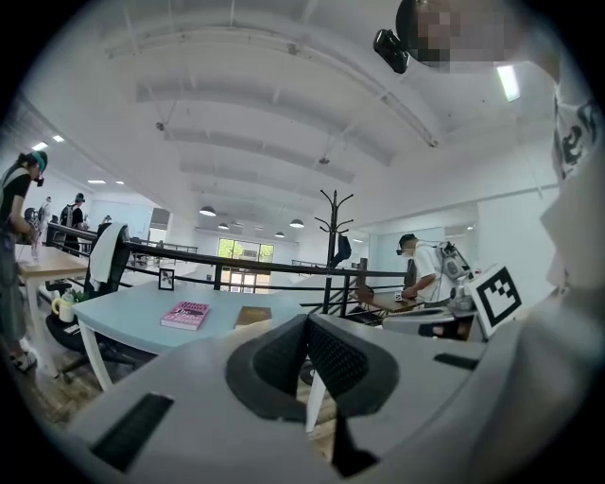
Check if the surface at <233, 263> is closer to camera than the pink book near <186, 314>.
no
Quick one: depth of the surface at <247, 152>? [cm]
336.6 centimetres
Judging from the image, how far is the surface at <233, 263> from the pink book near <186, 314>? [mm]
719 millimetres
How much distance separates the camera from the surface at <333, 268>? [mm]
1132 millimetres
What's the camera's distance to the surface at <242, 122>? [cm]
241.6 centimetres
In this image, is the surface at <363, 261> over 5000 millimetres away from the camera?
no
